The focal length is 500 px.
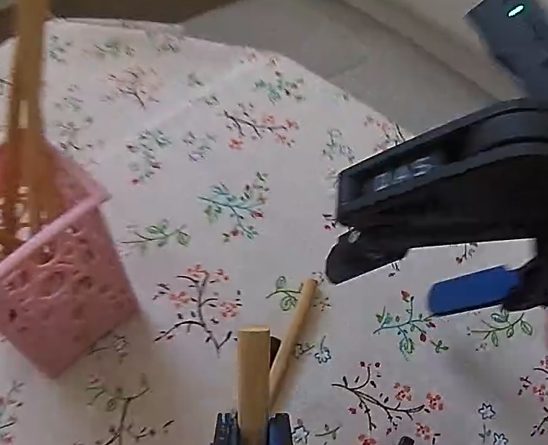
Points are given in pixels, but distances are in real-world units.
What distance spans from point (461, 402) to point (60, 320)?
0.710ft

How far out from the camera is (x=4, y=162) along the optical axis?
0.722ft

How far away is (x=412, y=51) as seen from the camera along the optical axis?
910 millimetres

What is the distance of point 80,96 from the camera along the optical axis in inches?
15.29

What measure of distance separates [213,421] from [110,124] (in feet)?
0.791

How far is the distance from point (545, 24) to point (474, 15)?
3.7cm

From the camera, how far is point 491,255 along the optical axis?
310 mm

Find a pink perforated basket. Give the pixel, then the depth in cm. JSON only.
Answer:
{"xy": [61, 273], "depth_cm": 20.9}

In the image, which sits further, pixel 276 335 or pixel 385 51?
pixel 385 51

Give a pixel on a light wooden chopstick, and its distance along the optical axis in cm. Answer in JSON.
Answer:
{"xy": [255, 362], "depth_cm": 10.9}

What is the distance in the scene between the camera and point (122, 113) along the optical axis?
380 mm

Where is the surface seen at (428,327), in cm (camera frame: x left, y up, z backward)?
(-9.0, -5.9, -27.7)

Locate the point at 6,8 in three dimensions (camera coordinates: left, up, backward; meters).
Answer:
(0.612, 0.533, -0.996)

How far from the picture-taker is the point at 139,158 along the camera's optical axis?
1.140ft

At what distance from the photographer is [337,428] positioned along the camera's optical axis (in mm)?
241

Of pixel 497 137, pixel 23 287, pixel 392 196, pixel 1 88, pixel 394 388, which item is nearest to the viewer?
pixel 497 137

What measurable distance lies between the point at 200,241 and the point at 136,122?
12.7 cm

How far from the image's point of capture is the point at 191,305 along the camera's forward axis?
280mm

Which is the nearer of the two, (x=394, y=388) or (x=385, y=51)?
(x=394, y=388)
